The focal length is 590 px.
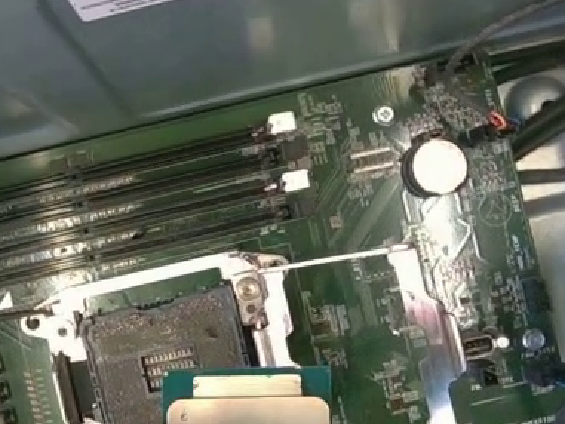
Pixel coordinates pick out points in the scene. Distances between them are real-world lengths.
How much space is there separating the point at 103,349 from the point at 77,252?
0.037 m

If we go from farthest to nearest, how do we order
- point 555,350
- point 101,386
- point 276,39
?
point 555,350 → point 101,386 → point 276,39

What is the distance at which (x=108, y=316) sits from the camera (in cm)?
21.2

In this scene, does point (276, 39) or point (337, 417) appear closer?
point (276, 39)

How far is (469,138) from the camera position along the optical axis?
0.231 m

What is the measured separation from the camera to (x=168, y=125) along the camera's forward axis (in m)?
0.218

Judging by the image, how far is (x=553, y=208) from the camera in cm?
24.8

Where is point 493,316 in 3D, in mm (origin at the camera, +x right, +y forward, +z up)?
(78, 230, -39)

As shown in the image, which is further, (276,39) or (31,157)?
(31,157)

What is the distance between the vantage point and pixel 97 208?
0.215 meters

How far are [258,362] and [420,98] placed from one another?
11.5cm

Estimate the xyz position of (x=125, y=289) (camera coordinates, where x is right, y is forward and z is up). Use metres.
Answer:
(-0.059, 0.215, -0.029)

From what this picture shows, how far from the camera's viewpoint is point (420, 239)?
0.228 m

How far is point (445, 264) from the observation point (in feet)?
0.750

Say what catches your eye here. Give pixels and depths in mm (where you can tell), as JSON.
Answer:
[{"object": "green motherboard", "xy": [365, 375], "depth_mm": 224}, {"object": "cpu cover", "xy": [433, 335], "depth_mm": 225}, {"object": "thin wire lever", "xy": [335, 260]}, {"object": "round coin battery", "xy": [435, 165], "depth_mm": 223}]

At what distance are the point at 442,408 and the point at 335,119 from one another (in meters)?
0.116

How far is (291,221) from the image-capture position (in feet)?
0.731

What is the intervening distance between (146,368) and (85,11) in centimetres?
14.1
